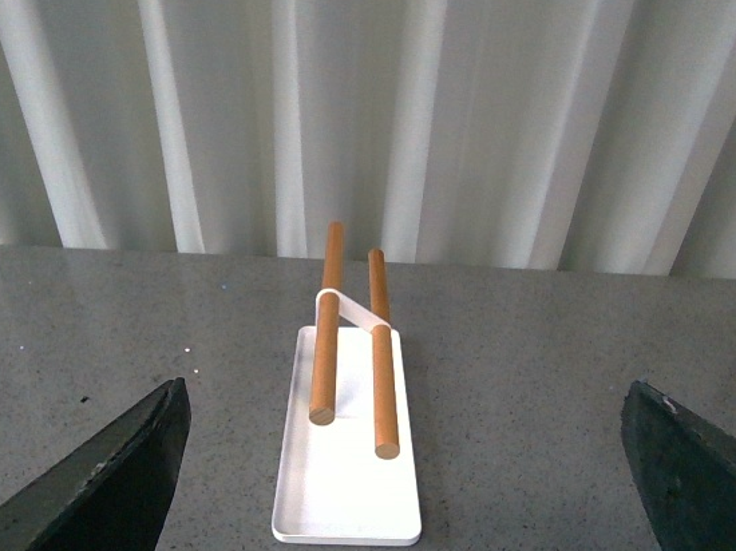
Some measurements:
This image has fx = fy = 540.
Find which of point <655, 423> and point <547, 369> lies farther from the camera. point <547, 369>
Report the depth value at point <150, 492>. No need to be exact. 8 centimeters
Depth check: which is nearer the camera, point <374, 284> or point <387, 153>? point <374, 284>
